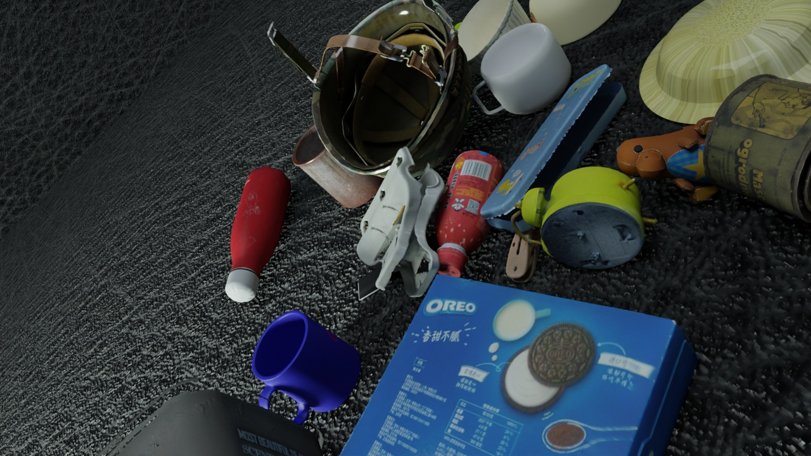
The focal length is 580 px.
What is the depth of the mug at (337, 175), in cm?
82.7
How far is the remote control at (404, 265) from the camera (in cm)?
67.8
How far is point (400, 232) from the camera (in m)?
0.57
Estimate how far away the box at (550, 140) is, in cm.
59.0
